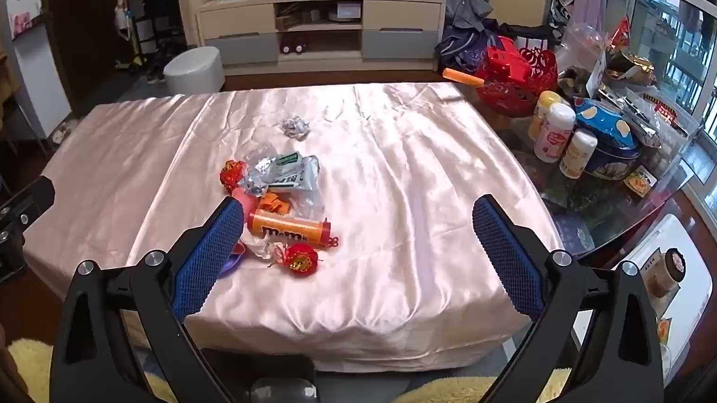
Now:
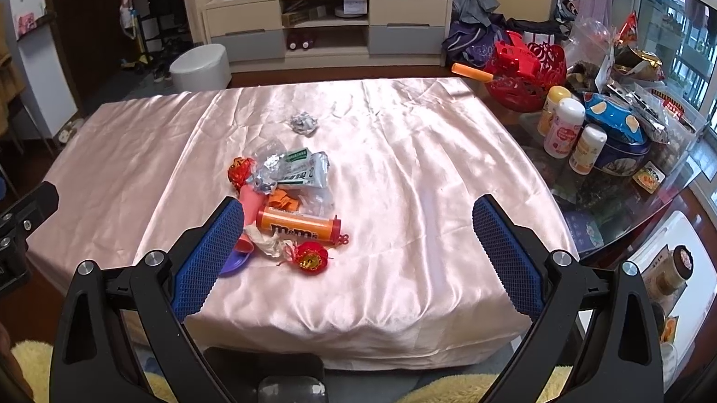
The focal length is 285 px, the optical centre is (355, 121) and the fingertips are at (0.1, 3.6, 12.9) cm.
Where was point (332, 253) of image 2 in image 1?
[322, 255]
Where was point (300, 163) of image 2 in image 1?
[290, 166]
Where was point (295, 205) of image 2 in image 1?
[285, 208]
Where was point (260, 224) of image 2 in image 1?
[251, 226]
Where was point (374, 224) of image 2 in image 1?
[364, 227]
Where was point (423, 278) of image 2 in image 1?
[412, 281]
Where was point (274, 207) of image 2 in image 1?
[265, 209]
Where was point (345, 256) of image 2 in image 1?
[335, 258]
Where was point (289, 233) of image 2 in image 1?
[279, 235]
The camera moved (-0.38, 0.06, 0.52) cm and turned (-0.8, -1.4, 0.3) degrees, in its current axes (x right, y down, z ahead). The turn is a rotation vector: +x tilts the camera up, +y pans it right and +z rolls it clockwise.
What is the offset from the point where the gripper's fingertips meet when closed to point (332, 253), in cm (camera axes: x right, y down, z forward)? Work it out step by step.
In image 1: (322, 255)
Lens distortion: small
With the camera's turn undone = (322, 255) rotated by (0.8, 1.4, -0.3) degrees = (330, 250)
Shift in y = 250 − 253 = -3 px, too small to triangulate
Depth by eye ≈ 30.7 cm
Right of the camera ≈ -2.7 cm
Down from the camera ≈ 15.4 cm
From the fingertips = (right, down, depth) − fingertips = (-2.7, 15.4, 30.7) − (0.1, 3.6, 12.9) = (-2.8, 11.8, 17.8) cm
Would the fingertips close on that exact spot? no
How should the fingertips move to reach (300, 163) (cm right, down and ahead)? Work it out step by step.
In image 1: (290, 166)
Lens distortion: small
With the camera's turn undone = (290, 166) rotated by (0.8, 1.4, -0.3) degrees = (298, 162)
Shift in x = 298 − 300 = -2 px, too small to triangulate
Depth by eye ≈ 37.0 cm
Right of the camera ≈ -7.3 cm
Down from the camera ≈ 5.5 cm
From the fingertips = (right, down, depth) − fingertips = (-7.3, 5.5, 37.0) − (0.1, 3.6, 12.9) = (-7.4, 1.9, 24.1) cm
Would the fingertips close on that exact spot? no
